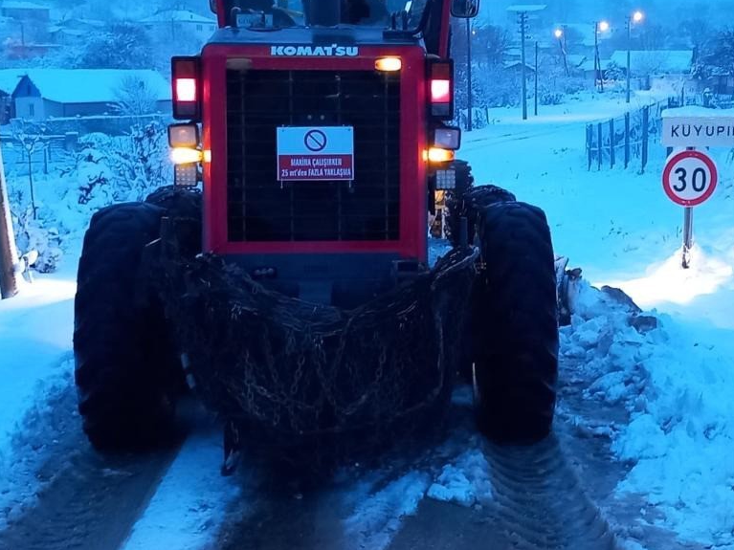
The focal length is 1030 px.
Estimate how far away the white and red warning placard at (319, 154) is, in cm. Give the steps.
Opposite edges: (276, 154), (353, 154)
Physical size ≈ 39.1 cm
Size in the image = 353 - 276 = 77 px
Depth = focal length · physical size / size in the image = 1030 · 39.1 / 77 = 523.0 cm
